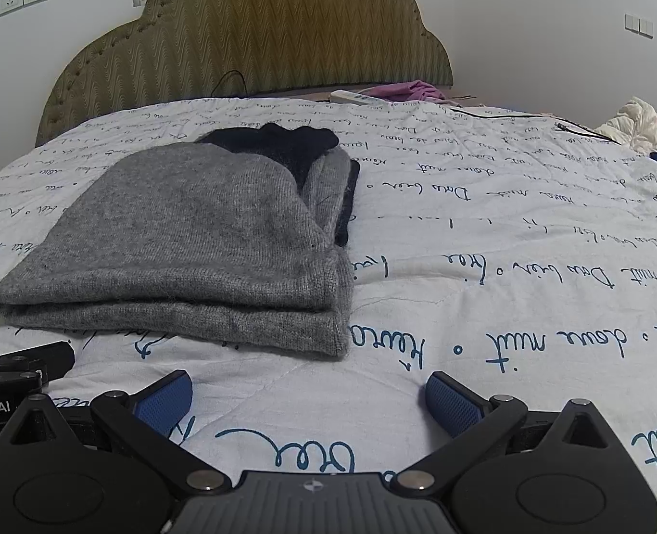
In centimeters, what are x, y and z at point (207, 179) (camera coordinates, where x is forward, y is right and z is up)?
(22.4, -7.9, 5.9)

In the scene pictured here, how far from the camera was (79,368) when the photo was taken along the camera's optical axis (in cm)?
13.7

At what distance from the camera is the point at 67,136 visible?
58.8 centimetres

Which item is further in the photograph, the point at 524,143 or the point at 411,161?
the point at 524,143

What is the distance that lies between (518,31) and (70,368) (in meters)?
2.257

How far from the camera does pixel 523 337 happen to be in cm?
15.8

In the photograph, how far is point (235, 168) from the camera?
9.14 inches

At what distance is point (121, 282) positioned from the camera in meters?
0.145

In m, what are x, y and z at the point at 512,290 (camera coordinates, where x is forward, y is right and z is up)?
(0.189, 0.107, -0.012)

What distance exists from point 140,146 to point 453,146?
45.0cm

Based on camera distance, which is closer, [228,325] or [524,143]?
[228,325]

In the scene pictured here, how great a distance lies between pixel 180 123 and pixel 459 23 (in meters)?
1.957

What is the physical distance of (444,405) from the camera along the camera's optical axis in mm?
116

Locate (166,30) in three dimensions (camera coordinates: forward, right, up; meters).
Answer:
(0.847, -0.486, 0.743)

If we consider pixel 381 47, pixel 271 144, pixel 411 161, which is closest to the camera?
pixel 271 144

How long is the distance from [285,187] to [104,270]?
0.109 metres

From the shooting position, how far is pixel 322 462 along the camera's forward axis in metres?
0.110

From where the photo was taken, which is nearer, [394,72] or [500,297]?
[500,297]

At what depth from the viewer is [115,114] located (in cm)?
71.3

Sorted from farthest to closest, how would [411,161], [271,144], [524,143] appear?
[524,143]
[411,161]
[271,144]

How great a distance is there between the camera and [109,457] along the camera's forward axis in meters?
0.053

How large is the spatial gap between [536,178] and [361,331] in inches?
13.22

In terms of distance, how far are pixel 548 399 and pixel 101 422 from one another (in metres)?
0.162
